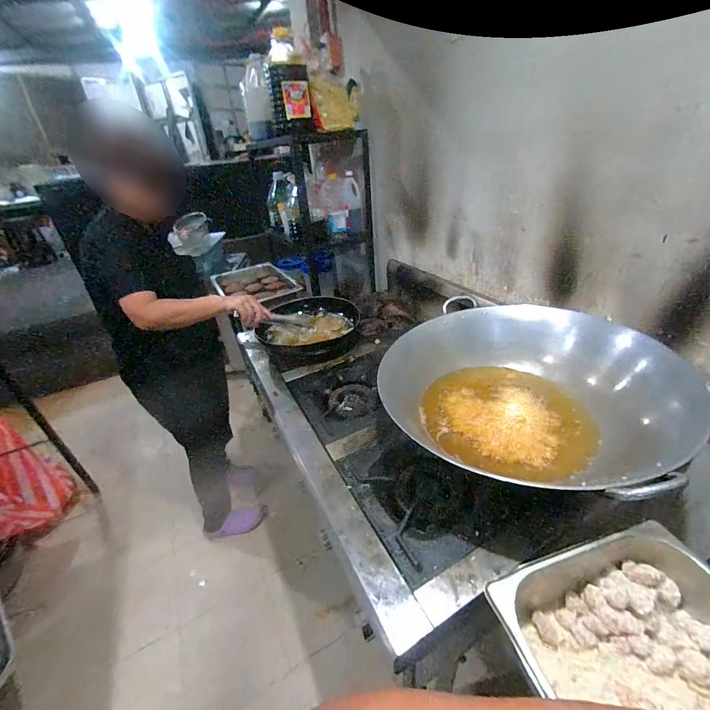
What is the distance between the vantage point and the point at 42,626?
1.244 meters

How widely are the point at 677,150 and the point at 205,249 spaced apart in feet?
7.338

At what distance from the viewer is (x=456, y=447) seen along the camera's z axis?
2.249 ft

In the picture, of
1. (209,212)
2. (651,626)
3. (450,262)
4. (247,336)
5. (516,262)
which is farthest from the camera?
(209,212)

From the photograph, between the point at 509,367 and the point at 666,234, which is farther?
the point at 509,367

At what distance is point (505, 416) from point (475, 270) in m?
0.538

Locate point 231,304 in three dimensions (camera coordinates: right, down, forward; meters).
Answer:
(-0.343, -0.141, 0.936)

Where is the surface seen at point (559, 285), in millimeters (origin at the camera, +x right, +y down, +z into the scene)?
(510, -173, 843)

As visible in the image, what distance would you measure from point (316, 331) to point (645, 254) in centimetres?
90.2

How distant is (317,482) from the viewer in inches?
26.93

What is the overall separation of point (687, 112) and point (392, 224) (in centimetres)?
93.4

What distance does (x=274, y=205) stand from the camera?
1.759 meters

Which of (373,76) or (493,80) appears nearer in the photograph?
(493,80)

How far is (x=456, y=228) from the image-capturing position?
43.55 inches

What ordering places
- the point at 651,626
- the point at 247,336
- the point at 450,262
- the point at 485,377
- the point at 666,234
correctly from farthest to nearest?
the point at 247,336 > the point at 450,262 > the point at 485,377 > the point at 666,234 > the point at 651,626

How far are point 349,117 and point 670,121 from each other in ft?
3.507

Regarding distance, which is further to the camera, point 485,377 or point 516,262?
point 516,262

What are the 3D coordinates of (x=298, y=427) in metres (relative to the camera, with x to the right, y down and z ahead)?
(-0.142, 0.181, 0.850)

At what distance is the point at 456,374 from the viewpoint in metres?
0.879

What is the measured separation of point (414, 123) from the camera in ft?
3.727

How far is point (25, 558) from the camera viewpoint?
1400 millimetres

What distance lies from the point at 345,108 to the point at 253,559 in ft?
5.898

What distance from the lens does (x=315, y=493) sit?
665 millimetres
